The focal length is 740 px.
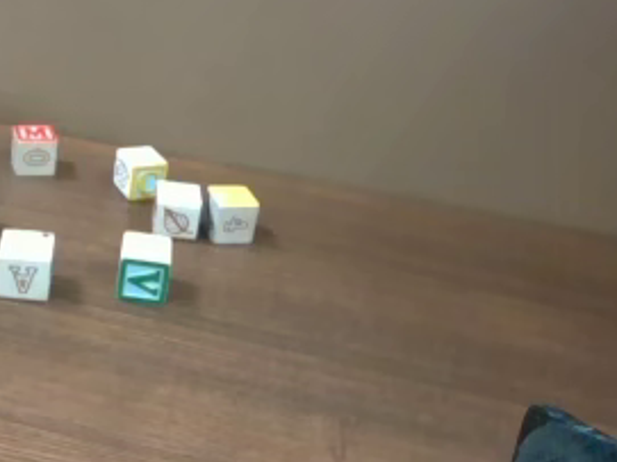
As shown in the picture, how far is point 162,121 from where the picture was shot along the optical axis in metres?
0.623

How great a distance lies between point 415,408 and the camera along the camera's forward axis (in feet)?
1.387

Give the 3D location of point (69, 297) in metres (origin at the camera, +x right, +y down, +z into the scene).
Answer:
(-0.142, 0.040, 0.426)

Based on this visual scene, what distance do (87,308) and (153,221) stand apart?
0.383 feet

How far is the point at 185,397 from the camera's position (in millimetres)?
382

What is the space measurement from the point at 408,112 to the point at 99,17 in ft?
0.875

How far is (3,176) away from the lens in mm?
533

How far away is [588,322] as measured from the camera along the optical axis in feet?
1.809

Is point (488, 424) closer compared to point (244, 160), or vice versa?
point (488, 424)

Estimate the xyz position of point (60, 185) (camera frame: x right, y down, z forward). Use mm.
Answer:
(-189, -34, 540)

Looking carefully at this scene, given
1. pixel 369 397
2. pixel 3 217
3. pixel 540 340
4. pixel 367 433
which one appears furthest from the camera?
pixel 540 340

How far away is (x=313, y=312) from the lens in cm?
47.8

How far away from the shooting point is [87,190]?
0.543 metres

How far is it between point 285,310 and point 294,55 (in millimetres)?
231

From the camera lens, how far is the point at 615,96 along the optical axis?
63.4 centimetres

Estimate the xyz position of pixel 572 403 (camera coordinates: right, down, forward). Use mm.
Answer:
(145, 96, 465)

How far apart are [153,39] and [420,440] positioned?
36.7cm

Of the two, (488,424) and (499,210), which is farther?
(499,210)

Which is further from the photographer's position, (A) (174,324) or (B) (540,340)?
(B) (540,340)

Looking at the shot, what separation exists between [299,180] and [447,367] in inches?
9.35

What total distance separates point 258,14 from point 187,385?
0.319m

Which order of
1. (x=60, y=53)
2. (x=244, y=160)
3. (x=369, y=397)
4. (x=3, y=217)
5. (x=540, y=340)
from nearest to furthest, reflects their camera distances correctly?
(x=369, y=397) → (x=3, y=217) → (x=540, y=340) → (x=60, y=53) → (x=244, y=160)

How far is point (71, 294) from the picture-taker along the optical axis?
42.9 centimetres
